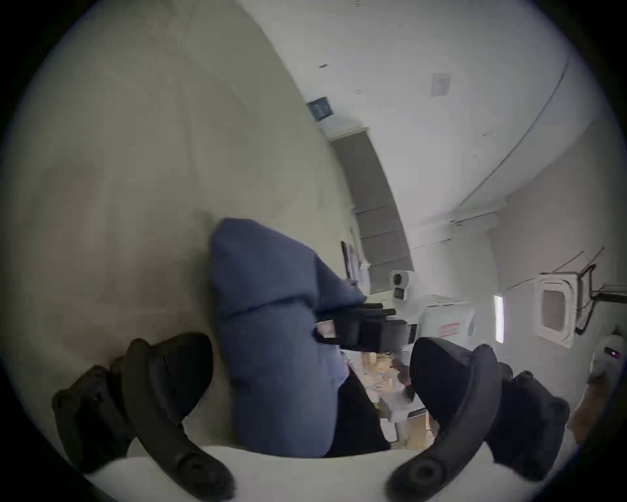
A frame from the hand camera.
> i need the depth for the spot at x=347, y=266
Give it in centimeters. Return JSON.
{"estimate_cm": 64.9}
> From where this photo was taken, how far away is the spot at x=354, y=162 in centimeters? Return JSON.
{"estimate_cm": 113.4}
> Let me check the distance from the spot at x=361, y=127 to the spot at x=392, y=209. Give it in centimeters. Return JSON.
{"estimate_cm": 71.4}
